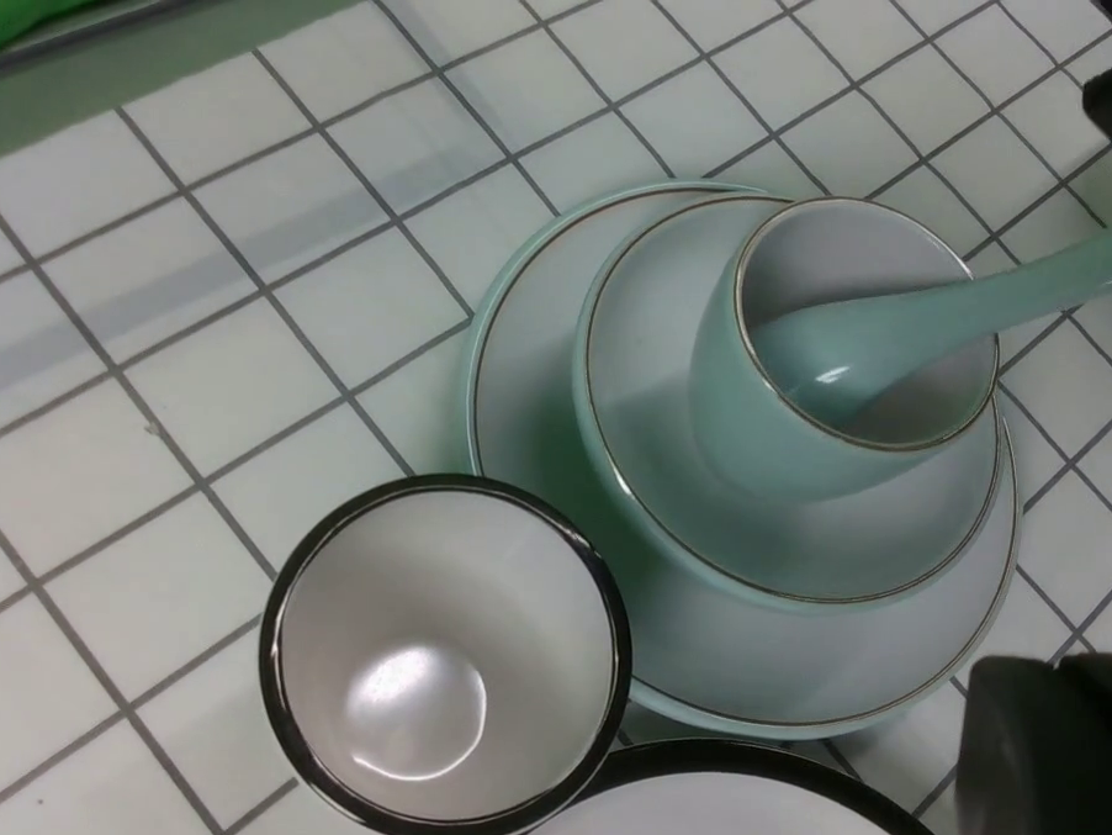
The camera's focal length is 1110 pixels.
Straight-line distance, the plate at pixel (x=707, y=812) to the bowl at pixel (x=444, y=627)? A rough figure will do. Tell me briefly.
I get 85 mm.
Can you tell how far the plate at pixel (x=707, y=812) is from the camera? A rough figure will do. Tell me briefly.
About 295 mm.
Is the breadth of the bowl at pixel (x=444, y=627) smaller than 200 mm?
yes
